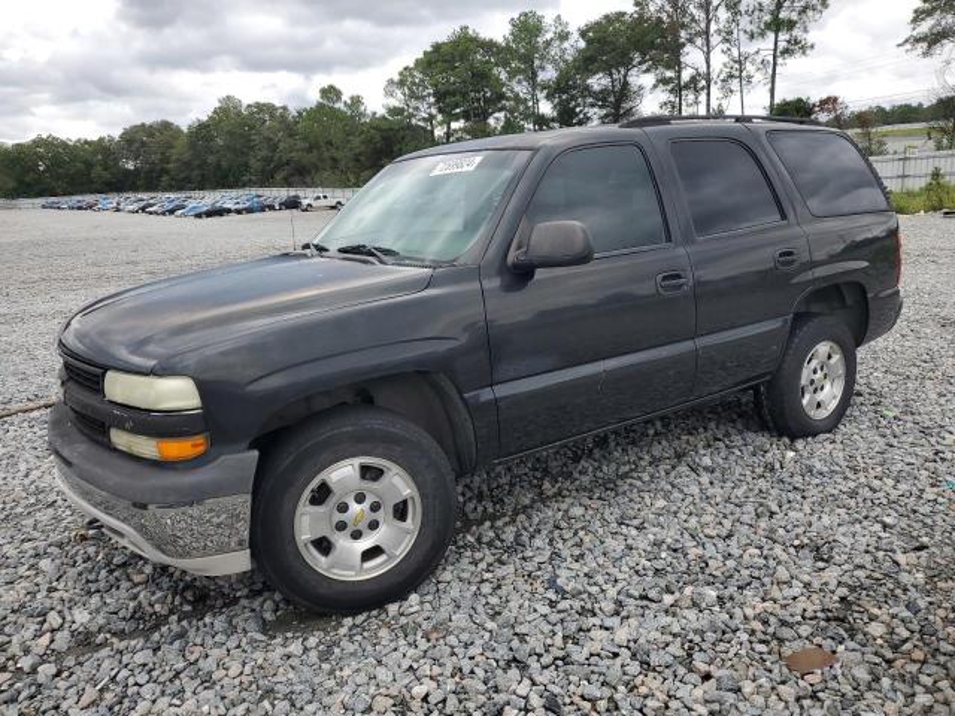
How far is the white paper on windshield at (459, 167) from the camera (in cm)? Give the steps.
Endpoints: (429, 175), (482, 156)
True size ~ 28.8 cm
Apparent size = sqrt((482 - 429)**2 + (175 - 156)**2) = 56 px
Focal length ~ 700 px
Depth = focal length * true size / apparent size = 700 * 28.8 / 56 = 360.0 cm
